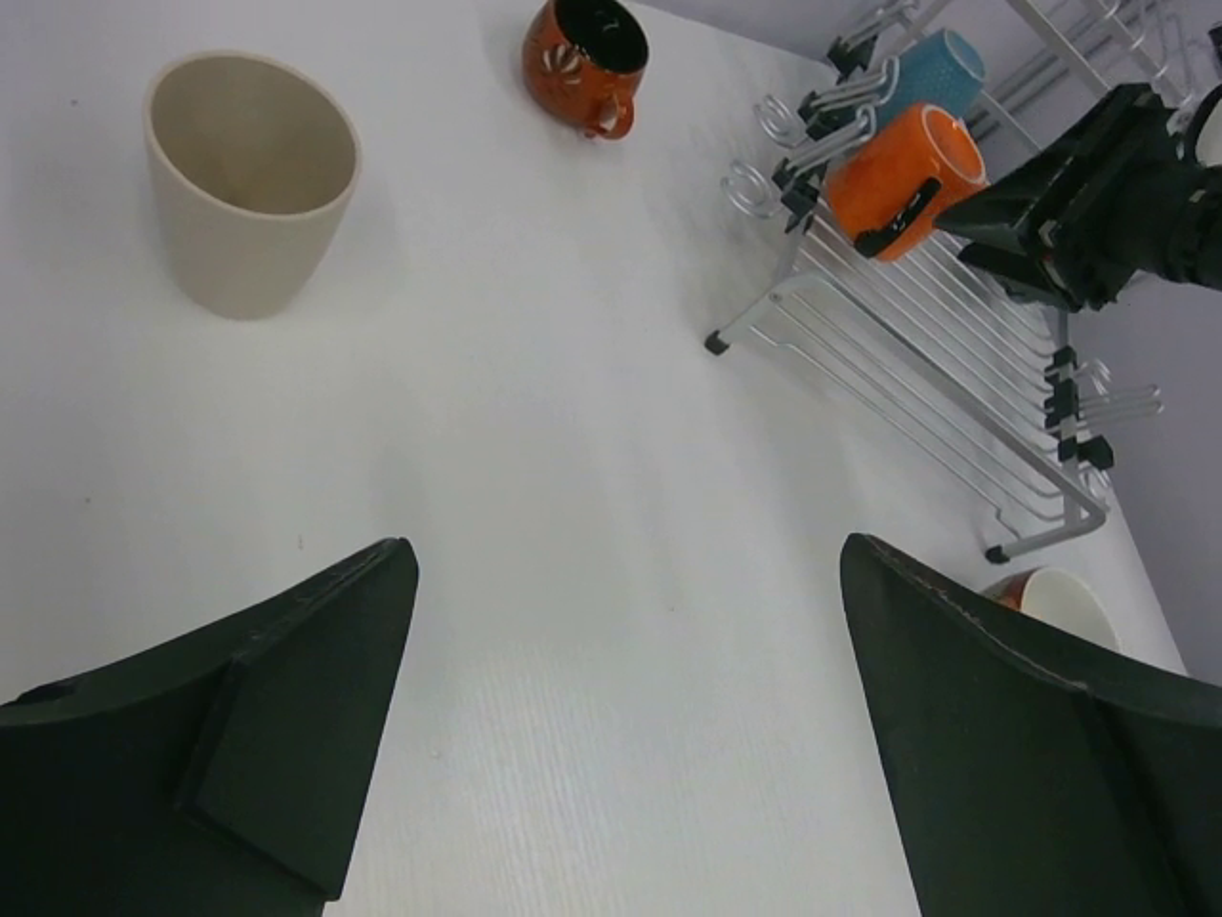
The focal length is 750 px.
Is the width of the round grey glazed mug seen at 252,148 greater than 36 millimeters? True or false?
True.
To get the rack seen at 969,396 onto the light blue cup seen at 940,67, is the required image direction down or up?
Up.
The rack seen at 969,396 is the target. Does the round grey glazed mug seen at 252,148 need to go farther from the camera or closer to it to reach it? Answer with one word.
Farther.
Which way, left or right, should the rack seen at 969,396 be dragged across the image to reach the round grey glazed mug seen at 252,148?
Left.
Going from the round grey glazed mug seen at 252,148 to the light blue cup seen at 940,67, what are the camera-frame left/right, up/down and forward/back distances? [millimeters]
Right 411 millimeters, then up 156 millimeters, then forward 225 millimeters.
